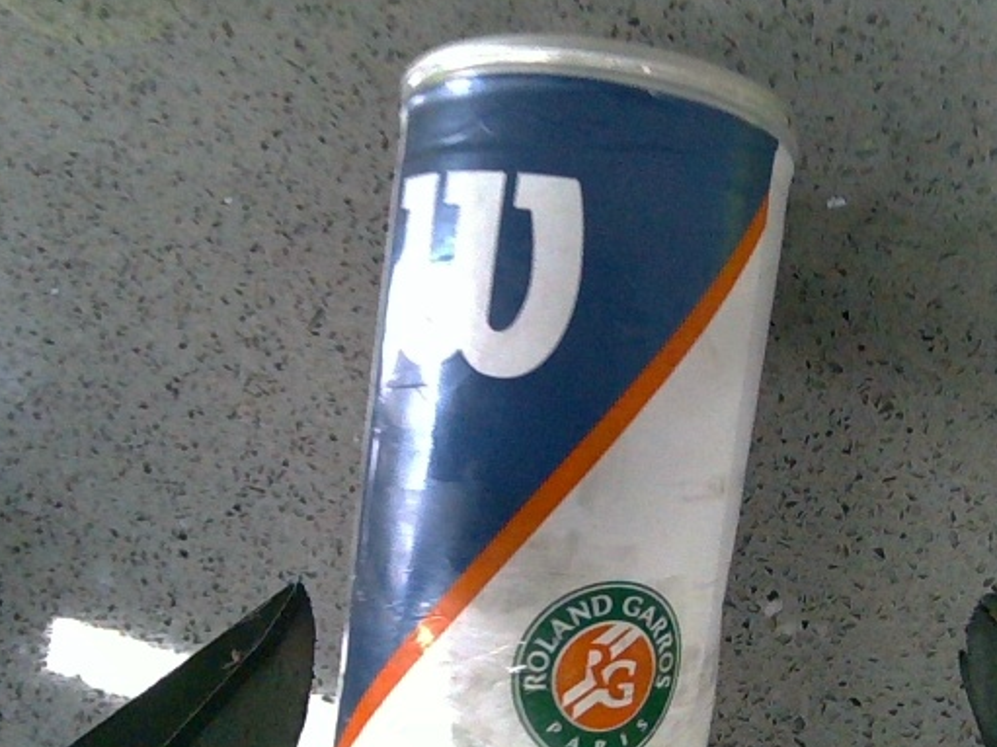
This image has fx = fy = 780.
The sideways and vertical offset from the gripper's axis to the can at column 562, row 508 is 0.3 inches left and 0.2 inches up.
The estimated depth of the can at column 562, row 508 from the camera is 4.5 inches.
